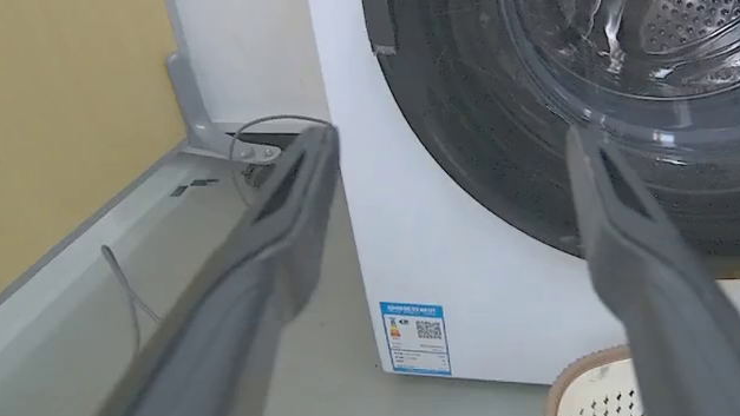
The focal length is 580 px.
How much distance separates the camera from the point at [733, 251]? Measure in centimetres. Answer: It's about 43.5 centimetres away.
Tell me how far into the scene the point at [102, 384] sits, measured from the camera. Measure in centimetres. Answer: Depth: 82.5 centimetres.
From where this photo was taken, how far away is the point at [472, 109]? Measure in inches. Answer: Approximately 17.5 inches.
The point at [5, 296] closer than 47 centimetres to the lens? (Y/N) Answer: N
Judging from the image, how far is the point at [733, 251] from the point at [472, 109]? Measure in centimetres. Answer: ~24.1 centimetres
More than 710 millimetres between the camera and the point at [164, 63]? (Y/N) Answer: Y
